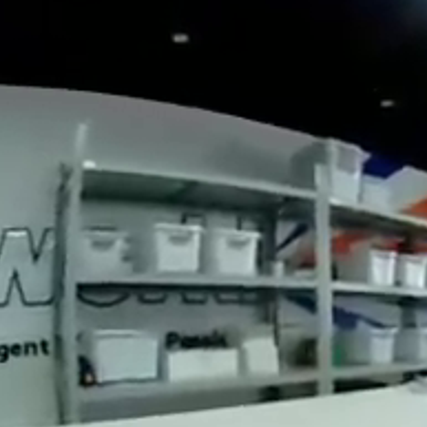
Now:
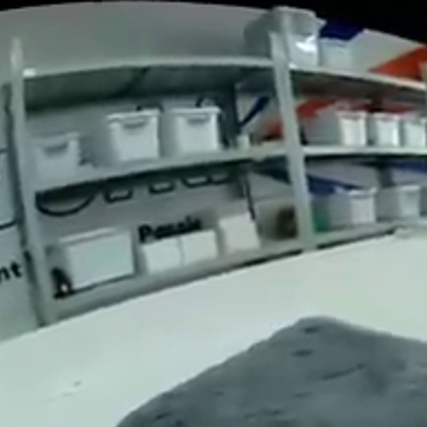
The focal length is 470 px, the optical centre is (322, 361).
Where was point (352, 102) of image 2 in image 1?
[386, 239]
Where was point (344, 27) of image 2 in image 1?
[386, 162]
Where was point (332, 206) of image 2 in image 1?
[353, 341]
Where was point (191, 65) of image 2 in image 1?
[238, 186]
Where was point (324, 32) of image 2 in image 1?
[366, 167]
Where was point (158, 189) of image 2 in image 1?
[191, 299]
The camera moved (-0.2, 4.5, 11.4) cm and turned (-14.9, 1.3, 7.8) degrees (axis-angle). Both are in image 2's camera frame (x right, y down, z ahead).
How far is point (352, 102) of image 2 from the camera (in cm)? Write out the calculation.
Match in image 1: (386, 239)
Lens distortion: too large to triangulate
Depth: about 363.8 cm
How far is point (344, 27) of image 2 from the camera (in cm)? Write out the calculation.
Match in image 1: (386, 162)
Lens distortion: too large to triangulate
Depth: about 357.7 cm
